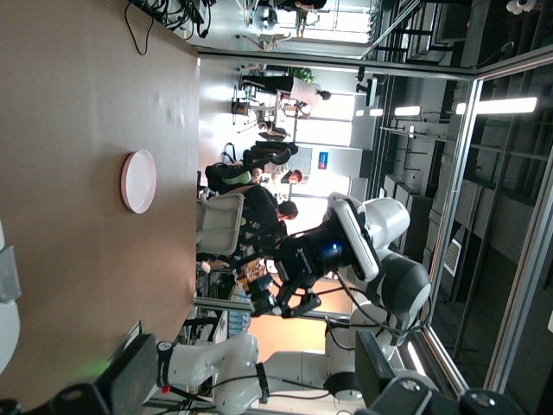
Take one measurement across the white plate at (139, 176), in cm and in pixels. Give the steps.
Real size: about 18.3 cm
Edge pixels: (138, 150), (138, 213)
Size in the image = 213 - 150 = 63 px
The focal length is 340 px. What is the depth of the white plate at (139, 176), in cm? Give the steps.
Distance from the camera = focal length * real size / size in the image = 340 * 18.3 / 63 = 98.8 cm
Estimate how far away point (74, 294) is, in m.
0.741
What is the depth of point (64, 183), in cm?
67.8
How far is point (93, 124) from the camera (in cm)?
75.6
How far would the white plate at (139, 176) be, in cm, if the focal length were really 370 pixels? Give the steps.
Distance from the camera = focal length * real size / size in the image = 370 * 18.3 / 63 = 107.5 cm
